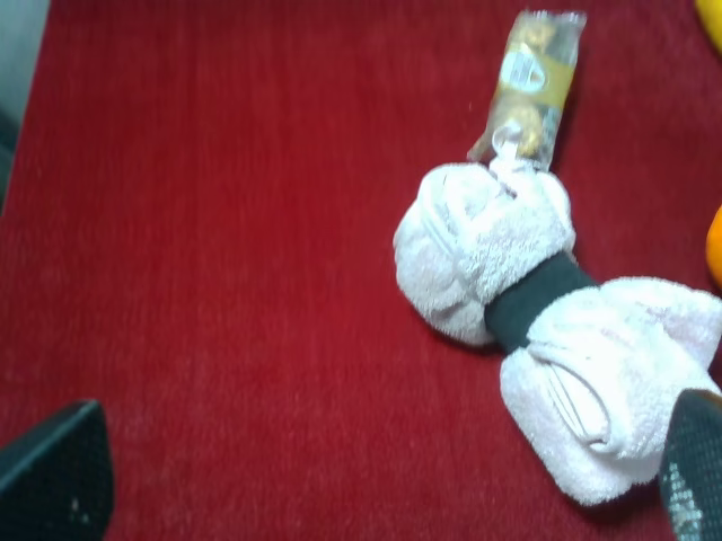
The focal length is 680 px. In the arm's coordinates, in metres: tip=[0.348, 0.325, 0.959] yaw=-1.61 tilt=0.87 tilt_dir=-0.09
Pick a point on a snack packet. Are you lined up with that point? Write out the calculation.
Snack packet: at (543, 44)
Spot straight below the gripper: below the image
Offset right in the image ≈ 0.128 m
Offset up in the image ≈ 0.311 m
Image right, in the arm's axes = (cos(yaw), sin(yaw)) = (cos(-1.61), sin(-1.61)) = (-0.039, -0.999)
Image up, in the arm's axes = (-sin(yaw), cos(yaw)) = (0.999, -0.039)
Move = offset right × image right + offset up × image up = 0.128 × (-0.039, -0.999) + 0.311 × (0.999, -0.039) = (0.306, -0.140) m
Target = tip + move = (0.348, 0.325) + (0.306, -0.140) = (0.654, 0.185) m
Length of the move = √(0.306² + (-0.140)²) = 0.337 m
Lined up (within 0.02 m)? 0.337 ≥ 0.02, so no
